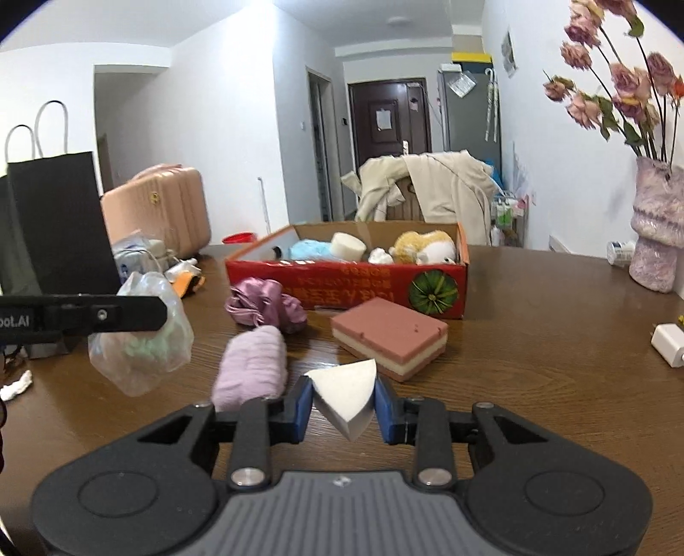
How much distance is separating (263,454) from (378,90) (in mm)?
4955

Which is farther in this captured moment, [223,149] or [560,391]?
[223,149]

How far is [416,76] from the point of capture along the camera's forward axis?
11.584ft

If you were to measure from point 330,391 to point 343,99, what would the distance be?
4852 mm

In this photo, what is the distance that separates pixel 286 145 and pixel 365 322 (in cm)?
285.7

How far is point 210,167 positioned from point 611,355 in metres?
3.41

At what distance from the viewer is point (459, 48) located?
2.52 meters

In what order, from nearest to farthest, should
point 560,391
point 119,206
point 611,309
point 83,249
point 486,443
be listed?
point 486,443 → point 560,391 → point 611,309 → point 83,249 → point 119,206

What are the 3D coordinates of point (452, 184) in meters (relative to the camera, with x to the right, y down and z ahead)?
(0.382, -0.441, 1.017)

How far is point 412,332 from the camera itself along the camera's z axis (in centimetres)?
29.2

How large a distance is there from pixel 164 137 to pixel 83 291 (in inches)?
135.39

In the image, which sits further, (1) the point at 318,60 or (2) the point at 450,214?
(1) the point at 318,60

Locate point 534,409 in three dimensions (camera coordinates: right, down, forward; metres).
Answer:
(0.158, 0.084, 0.222)

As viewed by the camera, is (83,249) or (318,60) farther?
(318,60)

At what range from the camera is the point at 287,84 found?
2480mm

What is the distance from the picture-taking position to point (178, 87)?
96.96 inches

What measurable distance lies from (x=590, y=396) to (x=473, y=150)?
113.95 inches

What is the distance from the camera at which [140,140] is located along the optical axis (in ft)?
9.51

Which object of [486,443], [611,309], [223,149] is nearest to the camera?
[486,443]

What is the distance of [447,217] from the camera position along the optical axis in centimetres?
104.6

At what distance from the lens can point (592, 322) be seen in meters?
0.32

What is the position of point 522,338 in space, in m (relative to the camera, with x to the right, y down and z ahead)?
(0.199, 0.032, 0.316)

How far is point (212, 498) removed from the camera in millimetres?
46
